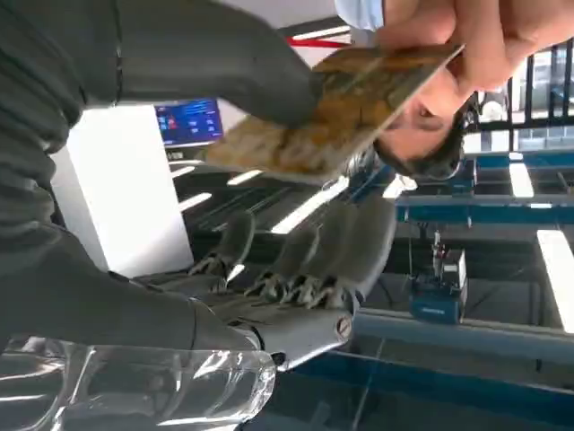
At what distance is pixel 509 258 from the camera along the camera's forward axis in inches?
127.26

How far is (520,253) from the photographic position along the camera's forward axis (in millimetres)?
3194

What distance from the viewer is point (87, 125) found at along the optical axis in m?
3.223

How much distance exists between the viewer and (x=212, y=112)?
27.679 ft

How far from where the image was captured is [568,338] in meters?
1.887

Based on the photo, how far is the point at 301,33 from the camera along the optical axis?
249.50 inches

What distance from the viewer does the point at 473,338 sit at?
6.869 feet

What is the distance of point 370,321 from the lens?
240.2cm

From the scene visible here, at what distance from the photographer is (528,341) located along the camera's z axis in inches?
77.30
